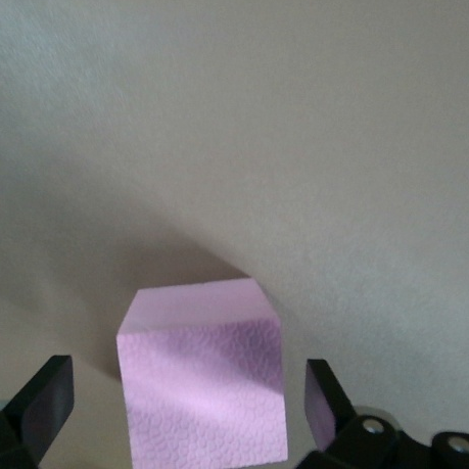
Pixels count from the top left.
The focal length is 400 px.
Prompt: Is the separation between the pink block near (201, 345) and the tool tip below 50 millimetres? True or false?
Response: True

